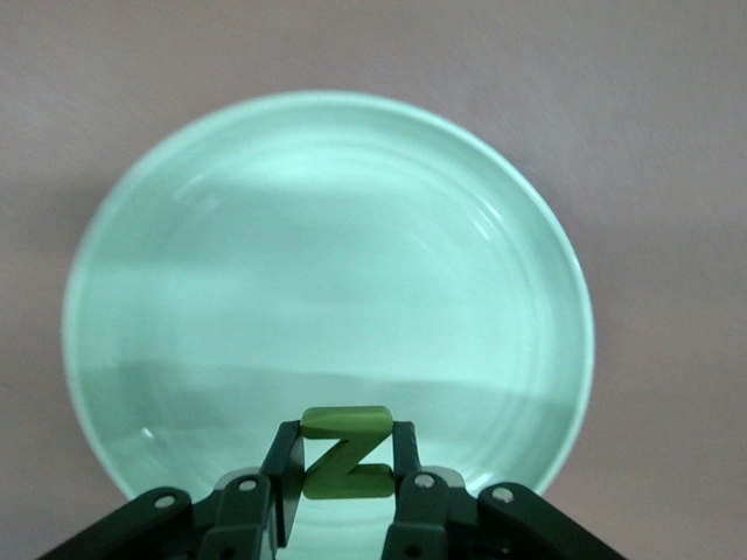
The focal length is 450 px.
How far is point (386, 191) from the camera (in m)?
0.176
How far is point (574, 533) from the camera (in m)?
0.094
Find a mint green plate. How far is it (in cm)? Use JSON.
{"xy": [315, 247], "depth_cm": 18.2}
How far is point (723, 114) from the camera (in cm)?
17.3
